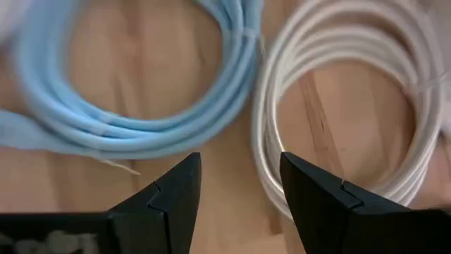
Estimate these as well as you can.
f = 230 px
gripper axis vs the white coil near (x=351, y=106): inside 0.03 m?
No
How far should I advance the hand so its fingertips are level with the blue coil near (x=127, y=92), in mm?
45 mm
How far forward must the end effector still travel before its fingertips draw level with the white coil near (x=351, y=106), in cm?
6.7 cm
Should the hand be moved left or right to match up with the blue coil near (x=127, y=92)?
Left
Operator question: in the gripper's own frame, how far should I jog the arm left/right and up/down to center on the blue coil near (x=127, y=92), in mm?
Left 70 mm and up 26 mm
